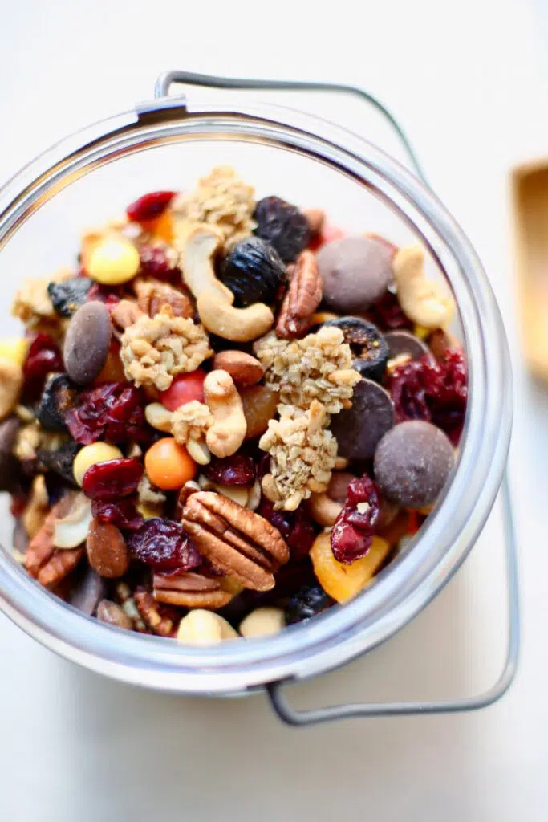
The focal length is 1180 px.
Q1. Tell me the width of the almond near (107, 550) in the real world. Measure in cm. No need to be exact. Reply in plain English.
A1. Close to 1 centimetre.

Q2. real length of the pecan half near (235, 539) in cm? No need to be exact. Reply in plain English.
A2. It's about 3 centimetres long.

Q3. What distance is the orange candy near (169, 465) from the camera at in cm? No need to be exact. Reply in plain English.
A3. Close to 31 centimetres.

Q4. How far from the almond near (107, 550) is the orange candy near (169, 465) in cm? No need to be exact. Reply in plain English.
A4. Straight line: 3 centimetres.

